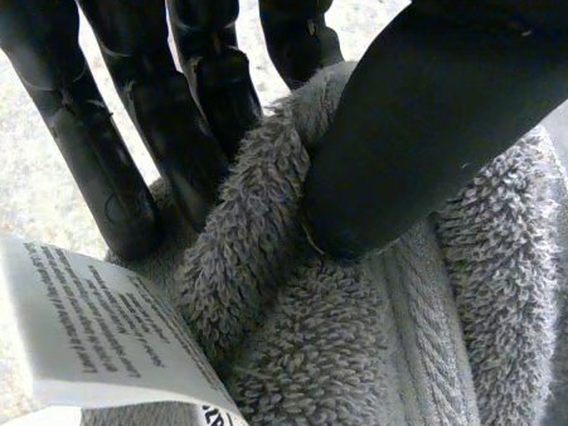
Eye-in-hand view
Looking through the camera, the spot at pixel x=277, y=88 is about 75.2 cm away.
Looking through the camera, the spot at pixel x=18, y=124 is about 62.1 cm away.
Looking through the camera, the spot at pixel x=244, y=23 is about 72.6 cm away.
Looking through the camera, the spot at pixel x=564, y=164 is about 100.9 cm away.
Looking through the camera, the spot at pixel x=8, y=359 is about 63.7 cm away.
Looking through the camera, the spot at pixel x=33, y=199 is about 63.6 cm away.
